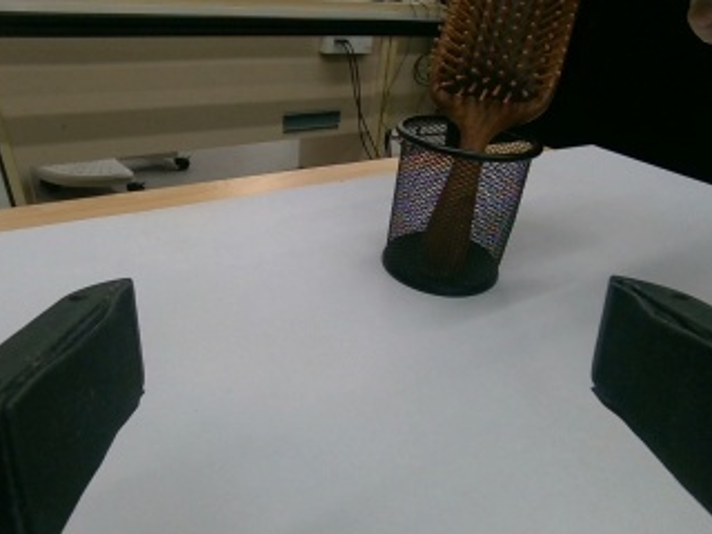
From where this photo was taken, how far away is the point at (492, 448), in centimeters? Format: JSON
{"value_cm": 22.1}
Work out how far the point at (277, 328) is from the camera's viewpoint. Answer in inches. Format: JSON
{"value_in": 11.0}
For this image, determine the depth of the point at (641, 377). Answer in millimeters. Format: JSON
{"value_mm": 86}
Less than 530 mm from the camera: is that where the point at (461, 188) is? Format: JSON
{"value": true}
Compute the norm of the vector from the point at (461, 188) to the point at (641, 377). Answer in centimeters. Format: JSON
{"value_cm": 21.3}
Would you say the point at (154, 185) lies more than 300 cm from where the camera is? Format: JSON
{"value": false}
